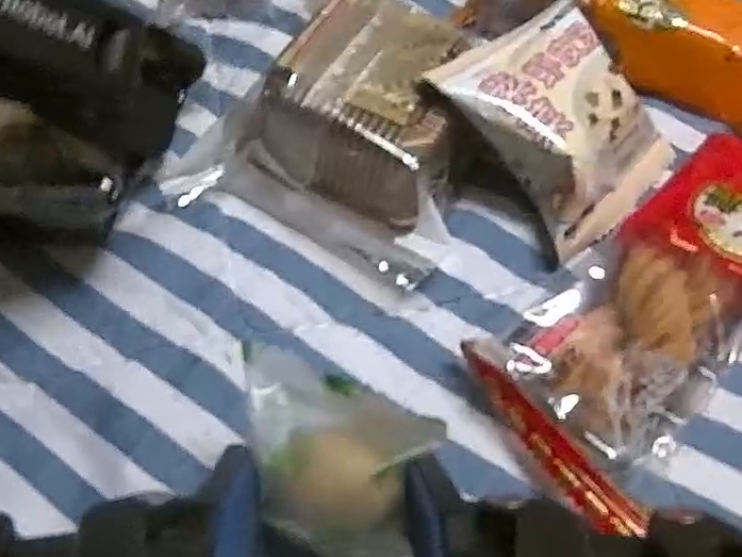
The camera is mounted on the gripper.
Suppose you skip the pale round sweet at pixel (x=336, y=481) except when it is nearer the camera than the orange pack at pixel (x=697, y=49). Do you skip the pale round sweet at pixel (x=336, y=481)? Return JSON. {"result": "no"}
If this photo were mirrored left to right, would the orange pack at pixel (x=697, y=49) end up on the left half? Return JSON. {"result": "yes"}
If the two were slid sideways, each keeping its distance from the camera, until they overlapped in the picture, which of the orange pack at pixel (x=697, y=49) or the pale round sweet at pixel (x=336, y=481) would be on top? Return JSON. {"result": "the pale round sweet"}
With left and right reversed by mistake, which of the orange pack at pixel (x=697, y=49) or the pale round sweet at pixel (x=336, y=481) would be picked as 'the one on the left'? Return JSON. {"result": "the orange pack"}
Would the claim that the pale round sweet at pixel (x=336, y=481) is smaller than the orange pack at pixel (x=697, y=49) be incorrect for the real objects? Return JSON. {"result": "no"}
